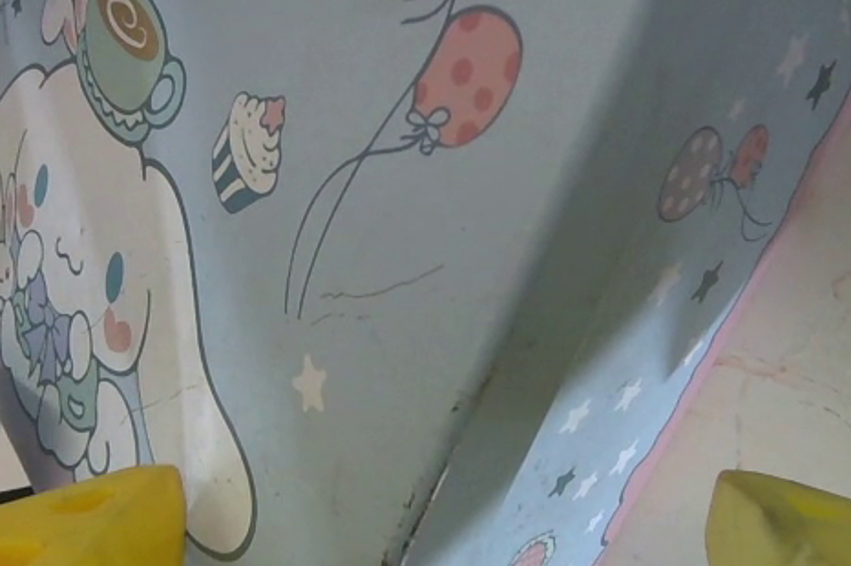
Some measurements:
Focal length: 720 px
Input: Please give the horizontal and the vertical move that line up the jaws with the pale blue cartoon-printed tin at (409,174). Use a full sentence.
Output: To face the pale blue cartoon-printed tin head-on, the hand should translate 0.4 cm to the left and 4.7 cm up.
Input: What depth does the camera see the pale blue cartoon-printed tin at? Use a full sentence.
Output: The distance between the camera and the pale blue cartoon-printed tin comes out to 6.9 cm.
